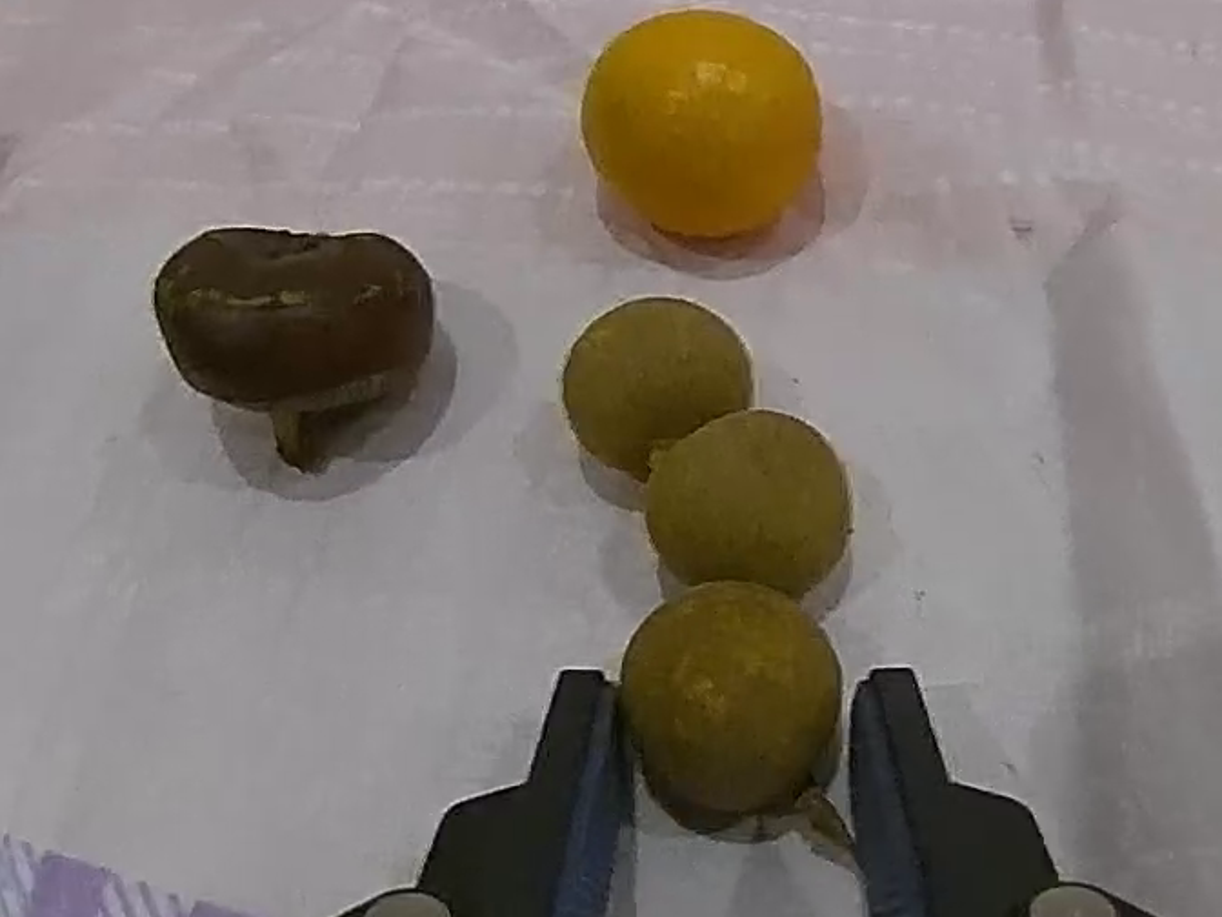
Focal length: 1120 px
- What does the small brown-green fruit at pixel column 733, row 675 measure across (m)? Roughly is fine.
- About 0.02 m
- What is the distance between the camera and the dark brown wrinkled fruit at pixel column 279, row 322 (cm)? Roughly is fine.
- About 14 cm
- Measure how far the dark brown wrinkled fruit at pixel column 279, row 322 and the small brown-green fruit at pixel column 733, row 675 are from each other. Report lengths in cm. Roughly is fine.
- About 8 cm
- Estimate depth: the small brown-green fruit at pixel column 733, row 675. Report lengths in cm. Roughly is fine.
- About 11 cm
